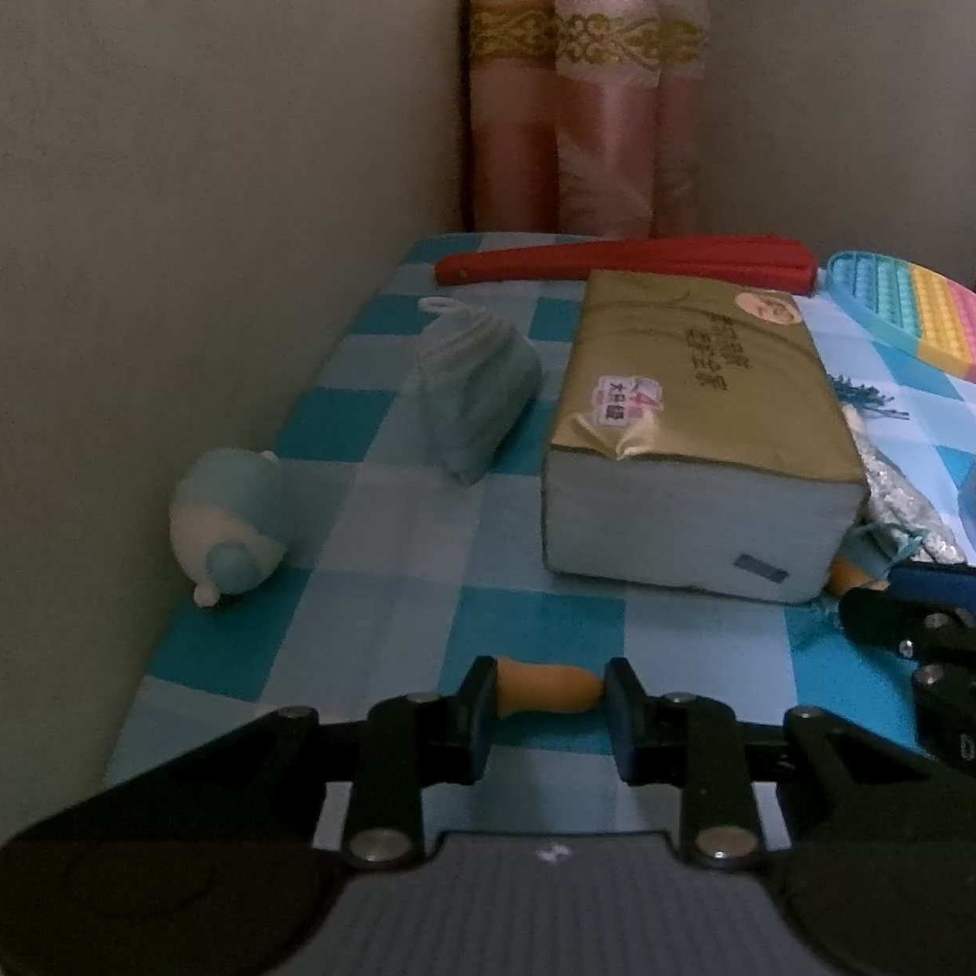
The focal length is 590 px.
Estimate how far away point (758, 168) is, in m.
0.891
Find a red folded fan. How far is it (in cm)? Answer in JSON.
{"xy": [630, 258], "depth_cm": 36.7}
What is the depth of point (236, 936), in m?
0.040
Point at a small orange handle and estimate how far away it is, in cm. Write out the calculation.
Location: (547, 686)
Edge pixels: (549, 664), (549, 713)
Apparent size = 713 − 664 = 49 px
Actual size ≈ 1.3 cm
Distance = focal length × actual size / apparent size = 590 × 1.3 / 49 = 15.7 cm
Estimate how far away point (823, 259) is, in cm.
99.7
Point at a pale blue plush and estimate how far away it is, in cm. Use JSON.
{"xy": [232, 527], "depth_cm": 16.3}
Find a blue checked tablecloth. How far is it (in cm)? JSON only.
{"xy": [387, 539], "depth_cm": 20.8}
